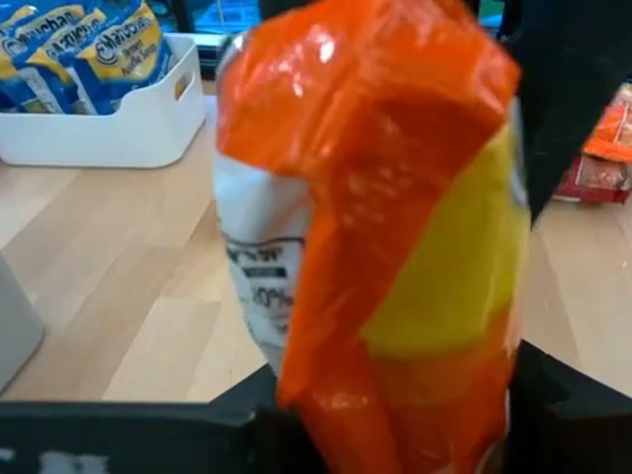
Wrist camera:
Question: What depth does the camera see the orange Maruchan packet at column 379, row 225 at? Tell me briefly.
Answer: Somewhere near 5.2 centimetres.

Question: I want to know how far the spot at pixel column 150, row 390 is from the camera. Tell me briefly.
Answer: About 25.3 centimetres from the camera.

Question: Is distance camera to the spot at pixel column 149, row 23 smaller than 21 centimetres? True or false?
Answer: False

